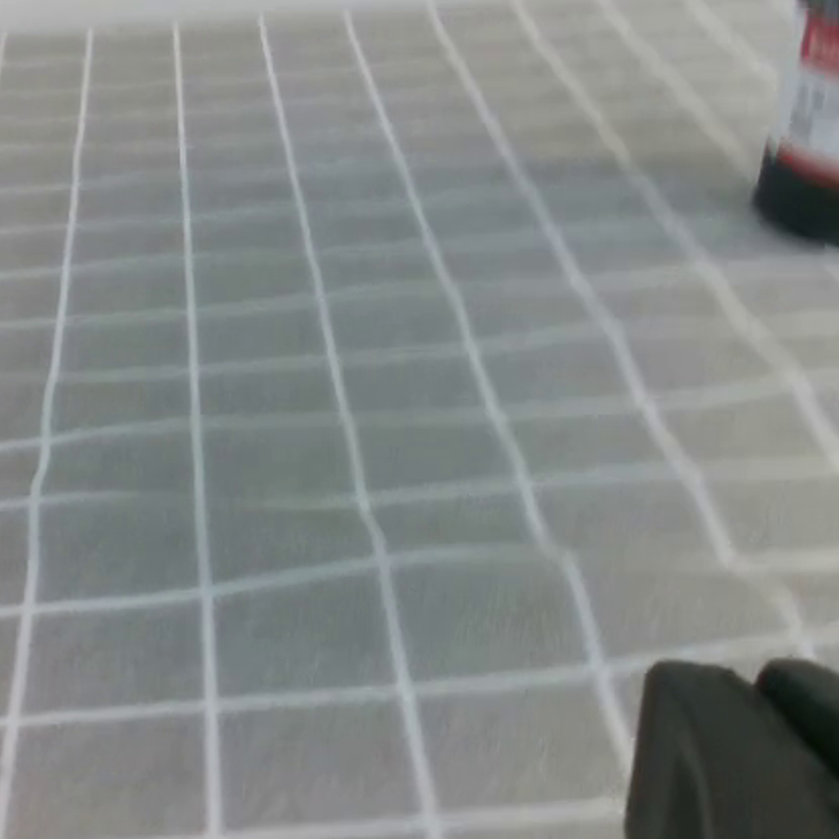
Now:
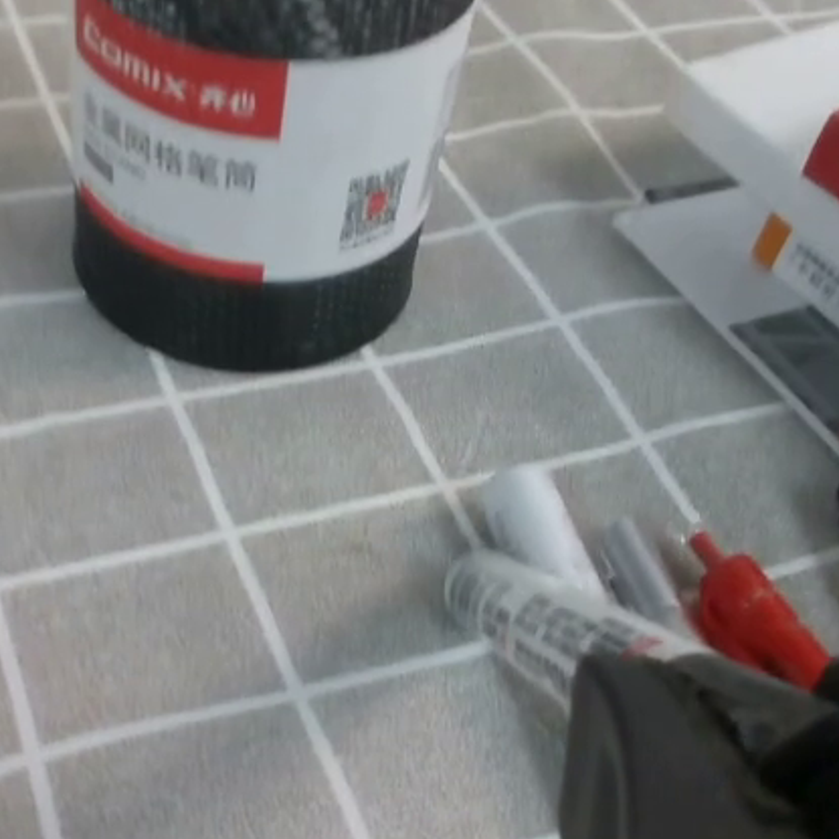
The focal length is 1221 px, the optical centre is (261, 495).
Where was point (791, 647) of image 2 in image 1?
out of view
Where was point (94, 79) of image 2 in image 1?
[813, 76]
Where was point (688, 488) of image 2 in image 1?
out of view
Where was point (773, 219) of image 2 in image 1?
out of view
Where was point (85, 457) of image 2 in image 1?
[788, 282]
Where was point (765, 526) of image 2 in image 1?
out of view
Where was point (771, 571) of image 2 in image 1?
out of view
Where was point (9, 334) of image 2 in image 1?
[726, 235]
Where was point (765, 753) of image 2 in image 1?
on the gripper
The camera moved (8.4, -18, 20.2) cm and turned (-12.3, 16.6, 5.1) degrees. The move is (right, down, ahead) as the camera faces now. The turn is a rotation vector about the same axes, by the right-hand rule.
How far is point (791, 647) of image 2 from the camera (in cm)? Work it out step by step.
Match in image 1: out of view, so can't triangulate
Estimated depth ≈ 22.4 cm
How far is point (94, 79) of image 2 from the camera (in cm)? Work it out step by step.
Match in image 1: (813, 76)
Lens distortion: small
Without the rotation = (813, 76) rotated by (12.3, -16.6, -5.1) degrees = (410, -231)
Shift in x = 410 − 94 = 316 px
Pixels from centre = 410 − 261 = 149 px
Depth = (focal length × move right − pixels from centre × move ahead) / shift = (1221 × 8.4 − 149 × 20.2) / 316 = (10256.4 − 3009.8) / 316 = 7246.6 / 316 = 22.9 cm
